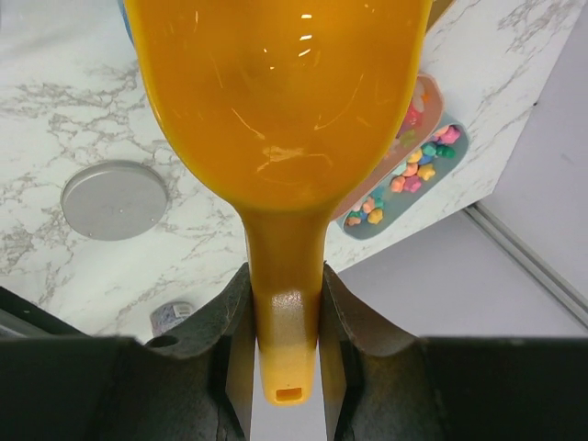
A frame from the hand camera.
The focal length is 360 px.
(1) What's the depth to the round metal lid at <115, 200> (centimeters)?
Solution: From the lens, the round metal lid at <115, 200> is about 31.1 cm away.
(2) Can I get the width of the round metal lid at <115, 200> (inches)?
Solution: From the image, the width of the round metal lid at <115, 200> is estimated at 3.4 in.
